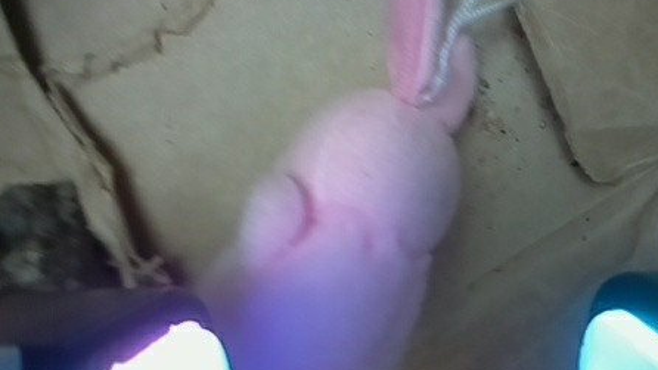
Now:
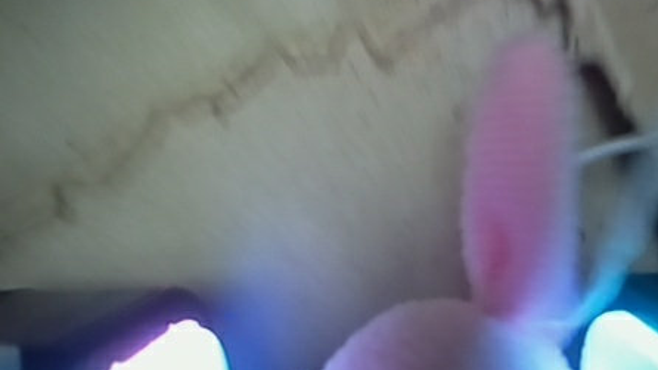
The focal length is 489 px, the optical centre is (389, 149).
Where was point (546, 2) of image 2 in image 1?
out of view
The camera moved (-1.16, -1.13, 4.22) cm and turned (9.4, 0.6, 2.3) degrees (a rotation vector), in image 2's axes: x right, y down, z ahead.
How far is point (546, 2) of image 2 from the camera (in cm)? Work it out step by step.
Match in image 1: out of view, so can't triangulate
Depth by eye ≈ 8.8 cm
